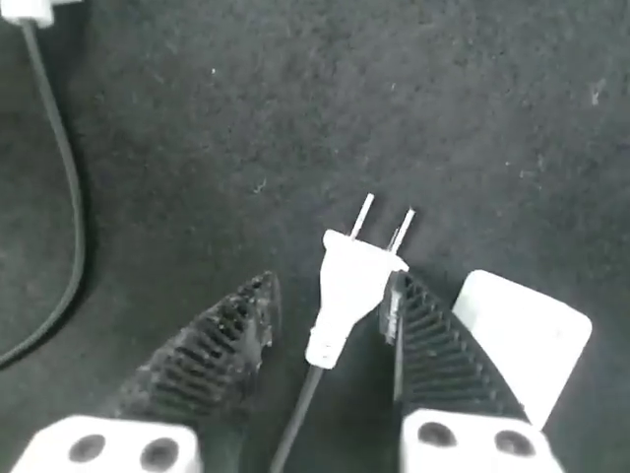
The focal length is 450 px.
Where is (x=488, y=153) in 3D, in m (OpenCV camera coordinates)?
(0.052, -0.023, 0.130)

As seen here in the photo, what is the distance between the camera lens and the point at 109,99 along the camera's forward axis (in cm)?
12.8

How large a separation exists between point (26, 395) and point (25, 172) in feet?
0.229

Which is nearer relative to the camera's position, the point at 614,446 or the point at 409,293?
the point at 409,293

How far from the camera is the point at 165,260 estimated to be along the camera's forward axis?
5.31 inches

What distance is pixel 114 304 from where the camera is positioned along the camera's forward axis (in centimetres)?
13.7

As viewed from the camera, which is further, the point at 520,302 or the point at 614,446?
the point at 614,446

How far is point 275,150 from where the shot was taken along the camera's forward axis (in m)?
0.130

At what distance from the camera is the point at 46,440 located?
0.072m

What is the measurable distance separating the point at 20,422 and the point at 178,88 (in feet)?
0.381

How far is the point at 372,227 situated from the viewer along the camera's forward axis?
0.133 meters

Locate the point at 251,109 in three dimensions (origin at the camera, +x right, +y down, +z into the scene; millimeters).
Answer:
(-17, -35, 128)

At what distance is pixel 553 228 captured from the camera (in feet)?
0.436

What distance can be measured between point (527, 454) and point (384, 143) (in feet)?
0.279

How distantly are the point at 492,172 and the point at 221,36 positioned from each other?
0.283 feet

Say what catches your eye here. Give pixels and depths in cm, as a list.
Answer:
- white two-prong plug [355, 272]: 13.4 cm
- white outlet socket [519, 339]: 12.2 cm

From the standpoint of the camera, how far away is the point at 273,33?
0.125 metres
